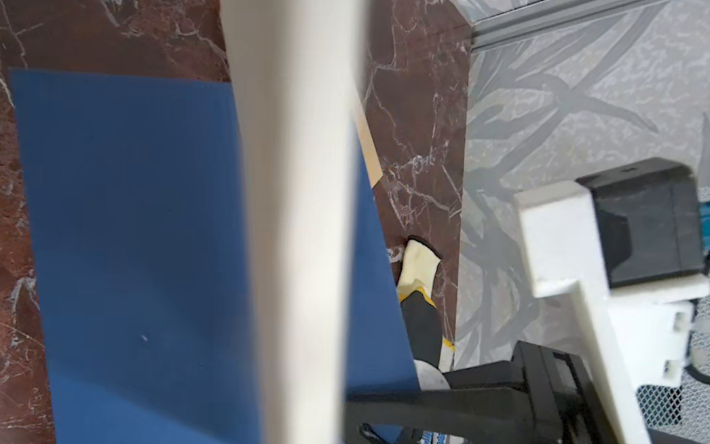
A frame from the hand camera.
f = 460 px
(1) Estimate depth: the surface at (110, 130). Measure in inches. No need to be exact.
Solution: ~7 inches
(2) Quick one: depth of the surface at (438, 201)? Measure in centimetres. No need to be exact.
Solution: ~65 centimetres
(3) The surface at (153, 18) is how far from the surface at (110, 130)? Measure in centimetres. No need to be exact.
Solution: ~15 centimetres
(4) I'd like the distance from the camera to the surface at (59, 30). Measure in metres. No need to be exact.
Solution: ~0.24 metres
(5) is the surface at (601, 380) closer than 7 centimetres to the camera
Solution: No
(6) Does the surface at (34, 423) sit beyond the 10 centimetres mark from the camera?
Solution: Yes
